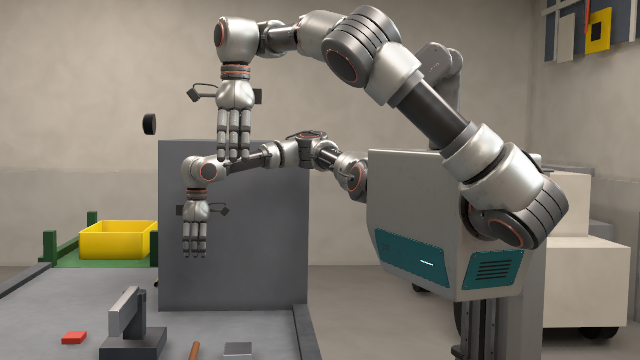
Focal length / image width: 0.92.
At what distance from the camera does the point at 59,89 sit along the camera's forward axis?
240.96 inches

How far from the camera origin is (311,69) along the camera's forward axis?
20.873ft

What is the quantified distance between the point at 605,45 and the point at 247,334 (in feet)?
14.770

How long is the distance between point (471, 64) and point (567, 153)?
4.791 ft

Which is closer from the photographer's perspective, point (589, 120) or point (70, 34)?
point (589, 120)

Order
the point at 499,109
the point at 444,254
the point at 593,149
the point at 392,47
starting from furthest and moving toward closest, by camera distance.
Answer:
the point at 499,109 > the point at 593,149 > the point at 444,254 > the point at 392,47

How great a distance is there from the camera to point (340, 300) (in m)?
5.123

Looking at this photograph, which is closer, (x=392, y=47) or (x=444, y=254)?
(x=392, y=47)

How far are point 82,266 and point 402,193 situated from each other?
1935 millimetres

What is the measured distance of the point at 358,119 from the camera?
6.454 metres

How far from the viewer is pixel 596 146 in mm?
5321

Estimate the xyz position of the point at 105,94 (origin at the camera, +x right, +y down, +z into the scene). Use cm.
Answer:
(-225.0, -89.7, 617.0)

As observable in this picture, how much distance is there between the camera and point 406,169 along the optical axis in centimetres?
117.0

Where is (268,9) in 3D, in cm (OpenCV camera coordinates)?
(-54.9, -181.7, 627.0)

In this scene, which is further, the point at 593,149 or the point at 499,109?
the point at 499,109

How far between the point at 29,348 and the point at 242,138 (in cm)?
90.9

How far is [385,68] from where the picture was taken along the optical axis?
0.900 metres

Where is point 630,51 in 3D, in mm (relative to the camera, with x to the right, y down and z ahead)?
(2557, -1058, 4845)

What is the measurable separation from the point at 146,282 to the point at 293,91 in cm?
433.9

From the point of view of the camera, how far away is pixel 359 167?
139.9 cm

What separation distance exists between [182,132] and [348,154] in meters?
5.017

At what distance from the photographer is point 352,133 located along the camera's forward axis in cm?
645.9

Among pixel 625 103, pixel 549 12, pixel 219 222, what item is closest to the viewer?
pixel 219 222
